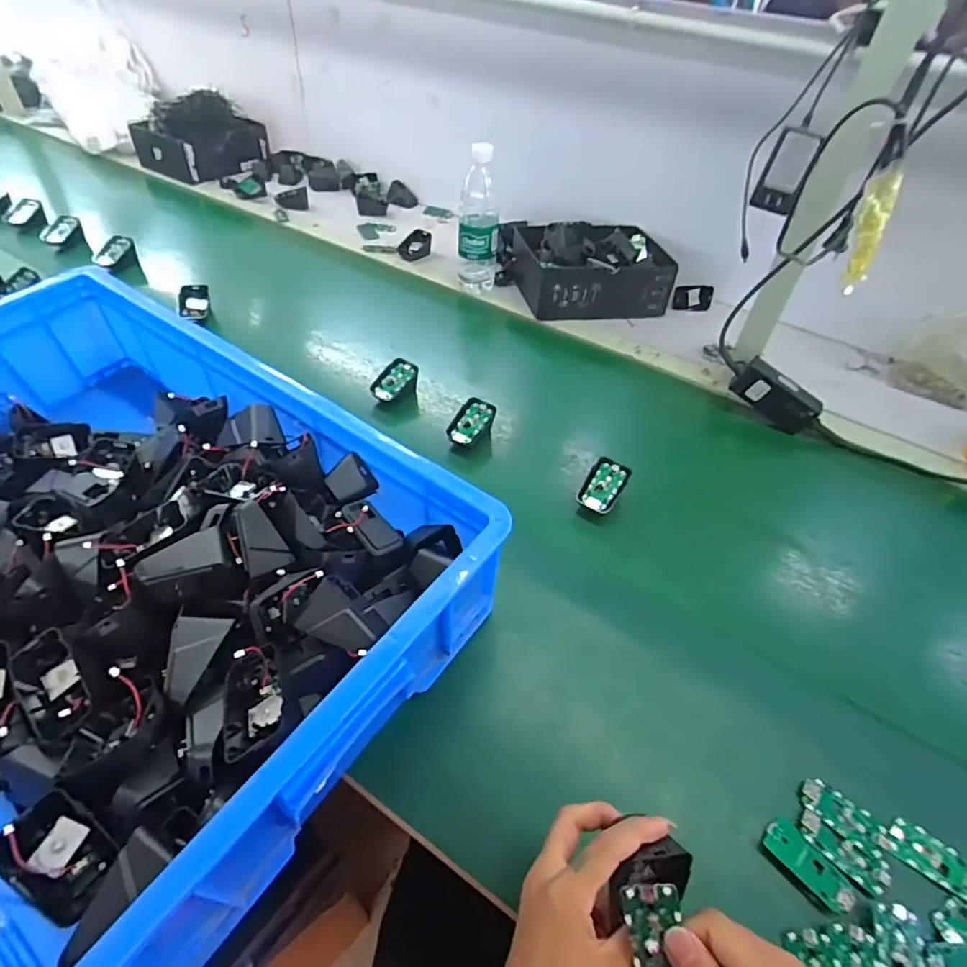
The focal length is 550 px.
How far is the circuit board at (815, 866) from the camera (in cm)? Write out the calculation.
Edge pixels: (766, 826), (851, 911)
Real span ≈ 9.1 cm
Span in the image = sqrt((851 - 766)^2 + (911 - 826)^2) = 120 px
Depth = focal length * real span / span in the image = 550 * 9.1 / 120 = 41.7 cm
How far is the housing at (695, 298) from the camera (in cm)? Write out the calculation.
Edge pixels: (672, 297), (713, 297)
Real span ≈ 7.3 cm
Span in the image = 713 - 672 = 41 px
Depth = focal length * real span / span in the image = 550 * 7.3 / 41 = 97.9 cm
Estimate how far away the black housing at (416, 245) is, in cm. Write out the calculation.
Edge pixels: (396, 247), (431, 247)
Real span ≈ 6.6 cm
Span in the image = 431 - 396 = 35 px
Depth = focal length * real span / span in the image = 550 * 6.6 / 35 = 103.7 cm
